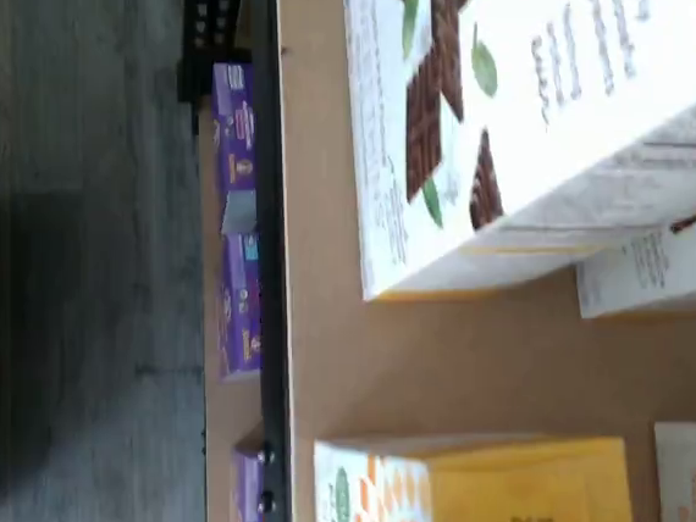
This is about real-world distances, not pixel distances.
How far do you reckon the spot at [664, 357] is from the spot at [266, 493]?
17.8 centimeters or so.

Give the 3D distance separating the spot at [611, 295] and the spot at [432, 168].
My estimate is 11.9 centimeters.

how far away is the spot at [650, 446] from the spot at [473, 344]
My estimate is 8.6 centimeters.

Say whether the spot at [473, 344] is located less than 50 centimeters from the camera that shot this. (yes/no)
Yes

